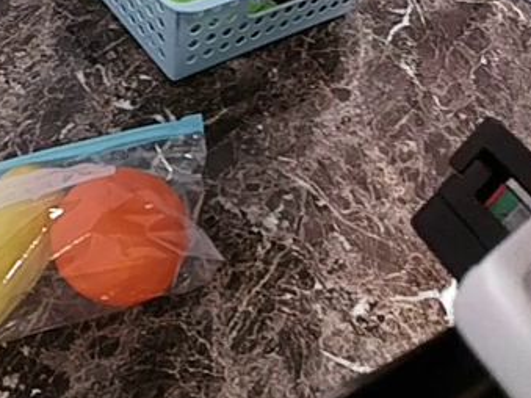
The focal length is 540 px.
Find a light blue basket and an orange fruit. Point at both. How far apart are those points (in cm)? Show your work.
Light blue basket: at (188, 38), depth: about 35.6 cm
Orange fruit: at (121, 226), depth: about 25.9 cm
Gap across the image: about 13.0 cm
Depth gap = 35.6 - 25.9 = 9.7 cm
Straight-line distance = sqrt(gap across the image^2 + depth gap^2) = sqrt(13.0^2 + 9.7^2) = 16.2 cm
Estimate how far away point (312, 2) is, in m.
0.401
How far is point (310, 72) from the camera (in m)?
0.415
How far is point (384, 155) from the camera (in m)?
0.381
